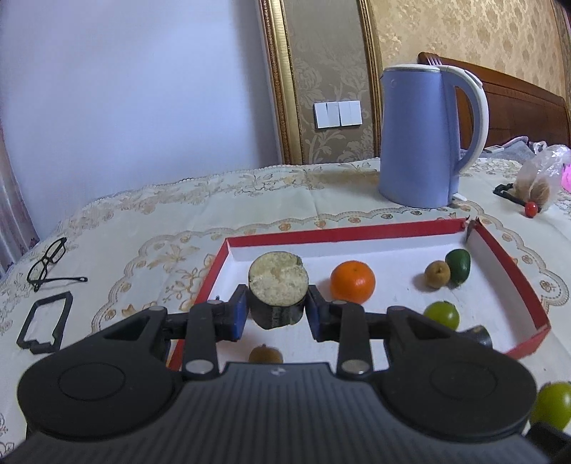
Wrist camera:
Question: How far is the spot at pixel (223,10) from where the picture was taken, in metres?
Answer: 0.705m or so.

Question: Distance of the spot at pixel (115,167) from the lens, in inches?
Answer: Somewhere near 34.7in.

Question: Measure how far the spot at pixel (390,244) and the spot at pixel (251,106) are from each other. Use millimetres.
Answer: Estimated: 777mm.

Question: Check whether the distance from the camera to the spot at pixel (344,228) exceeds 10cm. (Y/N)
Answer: Y

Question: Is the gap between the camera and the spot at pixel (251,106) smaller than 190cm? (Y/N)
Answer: Y

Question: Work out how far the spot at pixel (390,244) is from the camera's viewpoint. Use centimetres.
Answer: Around 29.9cm.

